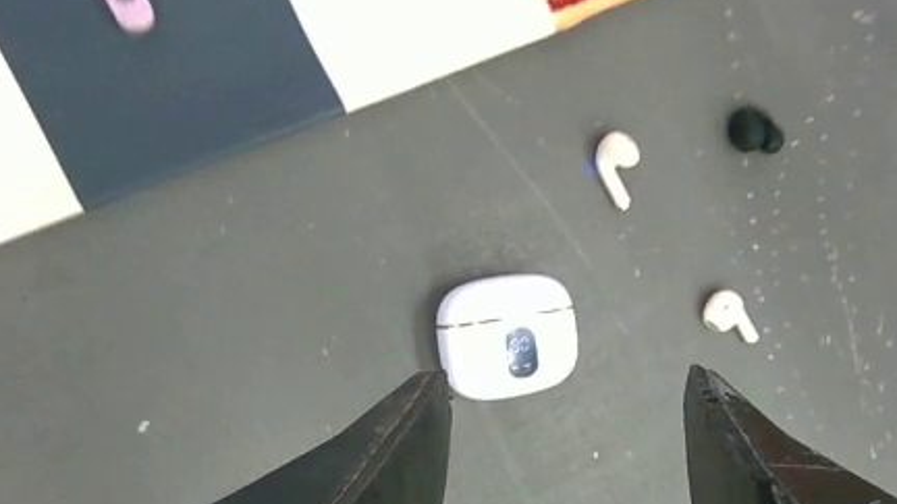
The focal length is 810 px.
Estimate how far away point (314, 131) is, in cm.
29.4
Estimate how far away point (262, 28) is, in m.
0.286
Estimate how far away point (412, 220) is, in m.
0.308
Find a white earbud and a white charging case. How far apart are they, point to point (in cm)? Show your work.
White earbud: at (619, 152), depth ≈ 33.5 cm
White charging case: at (509, 343), depth ≈ 29.7 cm
Difference across the image ≈ 8.7 cm
Depth difference = 33.5 - 29.7 = 3.8 cm
Distance = sqrt(difference across the image^2 + depth difference^2) = sqrt(8.7^2 + 3.8^2) = 9.5 cm
